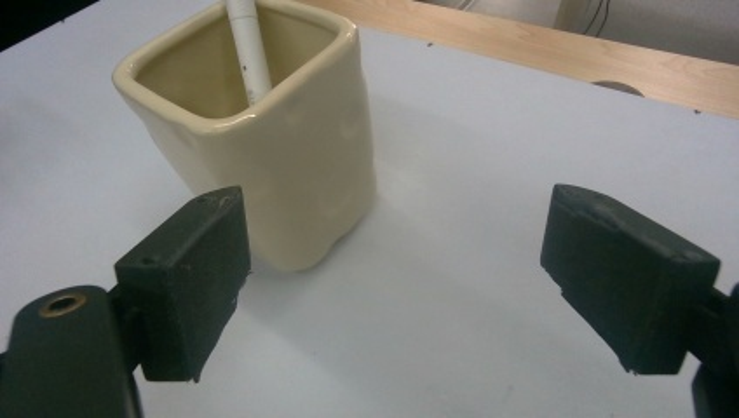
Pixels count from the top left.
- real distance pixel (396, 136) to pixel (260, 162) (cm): 14.4
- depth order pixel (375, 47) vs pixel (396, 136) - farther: pixel (375, 47)
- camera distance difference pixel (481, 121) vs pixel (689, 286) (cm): 20.4
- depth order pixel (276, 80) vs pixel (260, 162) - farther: pixel (276, 80)
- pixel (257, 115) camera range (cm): 12.7
